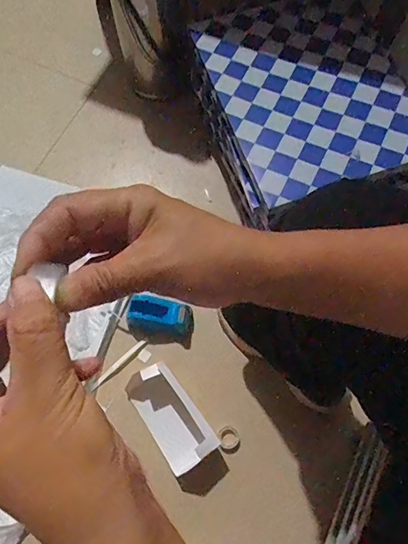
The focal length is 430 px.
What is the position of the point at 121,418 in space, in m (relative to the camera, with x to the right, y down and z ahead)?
(-0.141, 0.251, 0.739)

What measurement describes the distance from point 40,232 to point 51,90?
0.958 metres

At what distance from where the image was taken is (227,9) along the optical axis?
0.810 metres

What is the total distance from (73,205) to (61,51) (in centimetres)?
98.2

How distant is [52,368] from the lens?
18.8 centimetres

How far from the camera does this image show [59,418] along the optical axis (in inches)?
7.18

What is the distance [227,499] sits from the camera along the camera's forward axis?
0.705 m

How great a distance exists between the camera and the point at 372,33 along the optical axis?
74.4cm

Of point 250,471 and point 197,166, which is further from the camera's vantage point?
point 197,166

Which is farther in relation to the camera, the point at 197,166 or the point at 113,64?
the point at 113,64

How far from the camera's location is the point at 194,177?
0.923m

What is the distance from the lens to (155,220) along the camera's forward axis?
0.247m

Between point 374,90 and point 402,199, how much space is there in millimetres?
190

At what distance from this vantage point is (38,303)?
0.658 ft

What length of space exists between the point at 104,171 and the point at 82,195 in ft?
2.392

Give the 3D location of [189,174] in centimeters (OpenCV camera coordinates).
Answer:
(-3.2, -21.0, 92.6)

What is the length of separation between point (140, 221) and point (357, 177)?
0.510 metres

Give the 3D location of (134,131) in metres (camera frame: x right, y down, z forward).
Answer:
(-0.155, -0.313, 0.961)

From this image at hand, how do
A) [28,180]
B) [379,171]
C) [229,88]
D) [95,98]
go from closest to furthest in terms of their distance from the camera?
[379,171]
[229,88]
[28,180]
[95,98]

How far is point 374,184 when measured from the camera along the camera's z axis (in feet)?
2.195

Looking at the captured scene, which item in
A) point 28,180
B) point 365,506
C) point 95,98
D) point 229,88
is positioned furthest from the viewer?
point 95,98

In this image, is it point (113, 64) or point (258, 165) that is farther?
point (113, 64)

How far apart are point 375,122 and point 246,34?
30.2 centimetres
